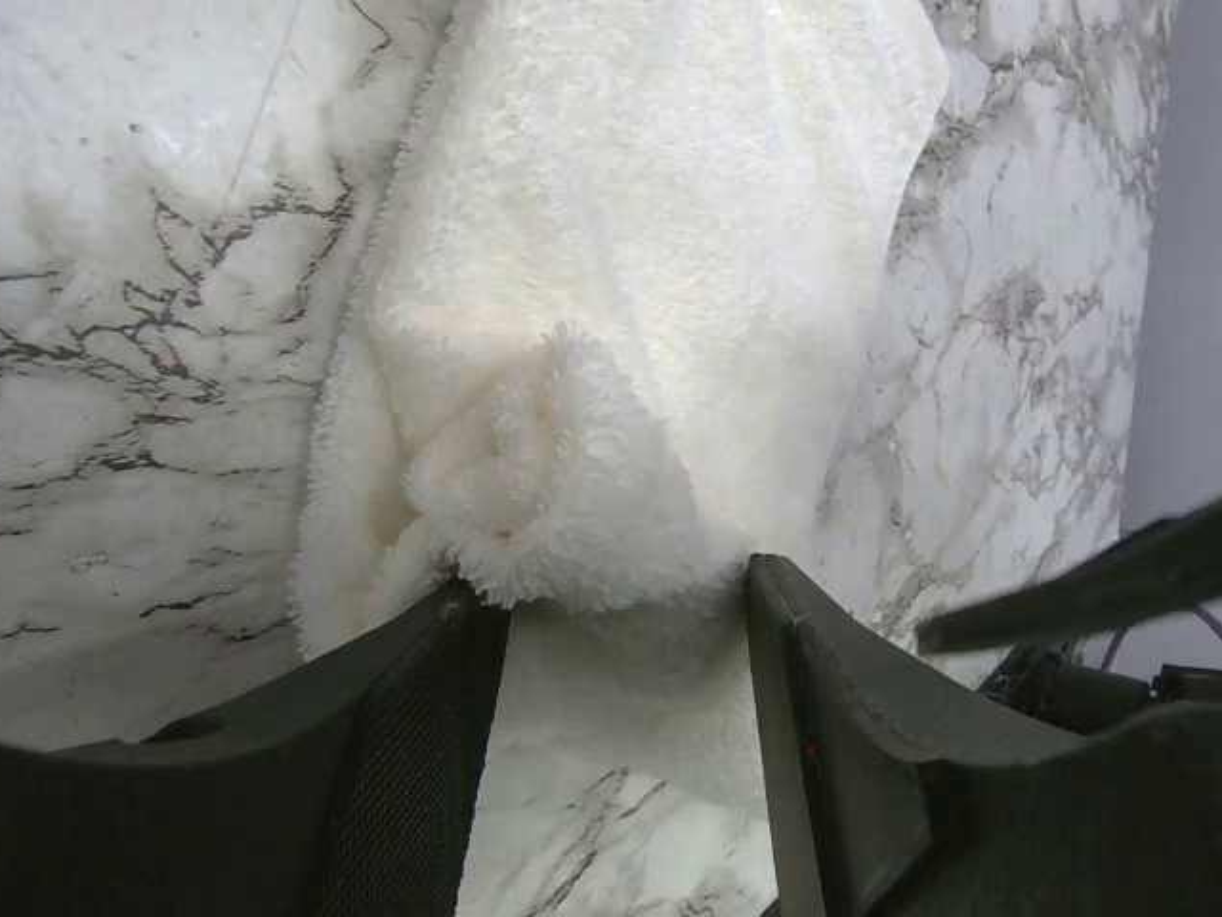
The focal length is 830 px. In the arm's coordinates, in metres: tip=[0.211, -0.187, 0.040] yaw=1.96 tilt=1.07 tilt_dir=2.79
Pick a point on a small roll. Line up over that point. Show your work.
Small roll: pixel (556, 478)
Spot straight below the gripper: (625, 571)
Gap right in the picture ≈ -0.022 m
Gap up in the picture ≈ 0.021 m
Picture right, in the arm's axes = (cos(yaw), sin(yaw)) = (cos(1.96), sin(1.96)) = (-0.379, 0.925)
Picture up, in the arm's axes = (-sin(yaw), cos(yaw)) = (-0.925, -0.379)
Move = gap right × picture right + gap up × picture up = -0.022 × (-0.379, 0.925) + 0.021 × (-0.925, -0.379) = (-0.011, -0.028) m
Goal = tip + move = (0.211, -0.187) + (-0.011, -0.028) = (0.200, -0.215) m
Length of the move = √((-0.011)² + (-0.028)²) = 0.030 m
Lined up before the move (within 0.02 m)? 0.030 ≥ 0.02, so no
